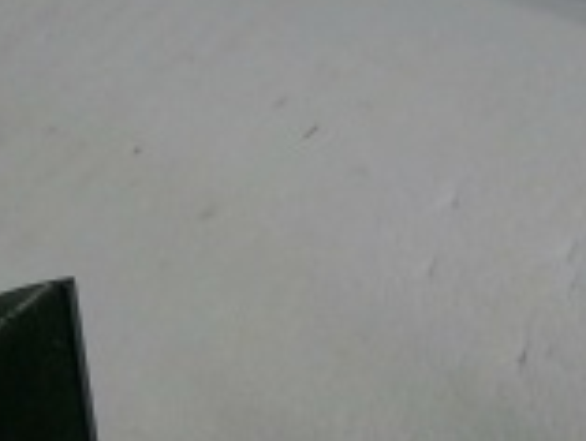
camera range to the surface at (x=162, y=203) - 19.4 cm
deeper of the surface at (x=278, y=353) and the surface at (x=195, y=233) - the surface at (x=195, y=233)
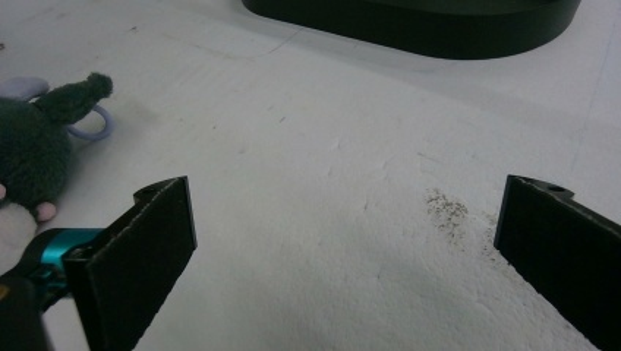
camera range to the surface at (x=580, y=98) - 17.3 cm
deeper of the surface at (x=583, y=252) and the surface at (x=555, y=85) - the surface at (x=555, y=85)
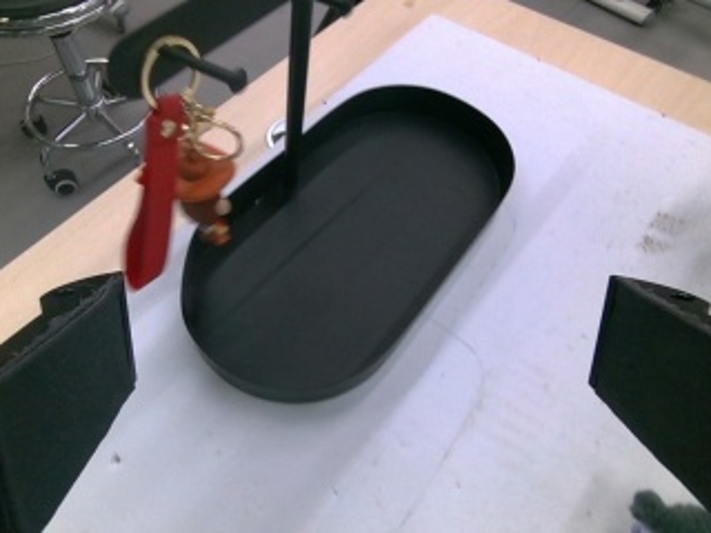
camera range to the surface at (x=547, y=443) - 30.2 cm
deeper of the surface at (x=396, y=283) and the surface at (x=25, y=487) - the surface at (x=396, y=283)
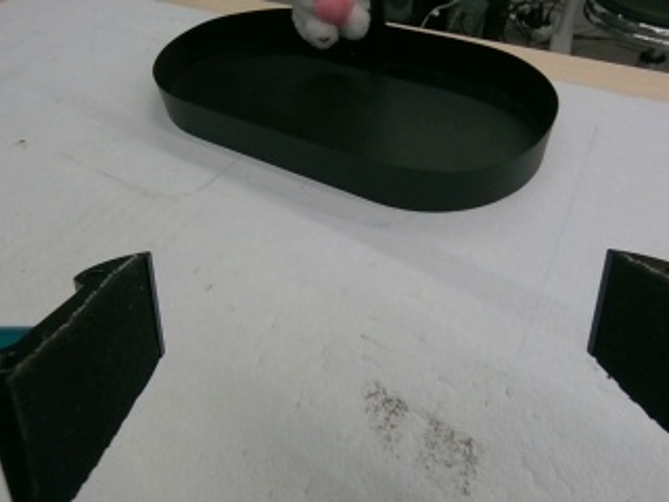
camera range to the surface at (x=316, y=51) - 39.0 cm
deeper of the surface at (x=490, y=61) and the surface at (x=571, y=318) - the surface at (x=490, y=61)
